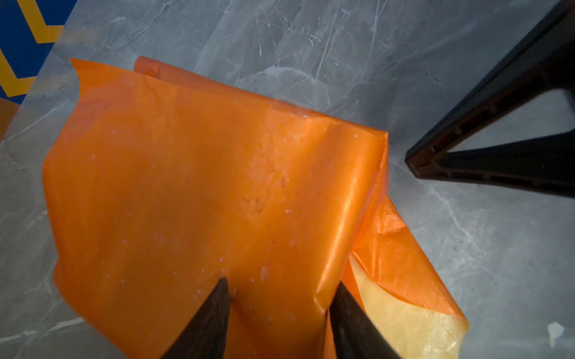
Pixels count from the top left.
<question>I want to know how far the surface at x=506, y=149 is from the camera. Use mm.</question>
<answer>Close to 95 millimeters.</answer>
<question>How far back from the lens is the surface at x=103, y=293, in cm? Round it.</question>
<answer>Maybe 11 centimeters.</answer>
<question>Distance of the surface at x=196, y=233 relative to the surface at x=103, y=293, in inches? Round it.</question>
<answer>Straight line: 2 inches.</answer>
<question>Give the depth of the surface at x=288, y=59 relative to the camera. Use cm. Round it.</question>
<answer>19 centimeters, roughly.</answer>
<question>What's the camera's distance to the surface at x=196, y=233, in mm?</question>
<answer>102 millimeters or so.</answer>
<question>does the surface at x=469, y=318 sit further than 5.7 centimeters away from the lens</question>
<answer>yes</answer>
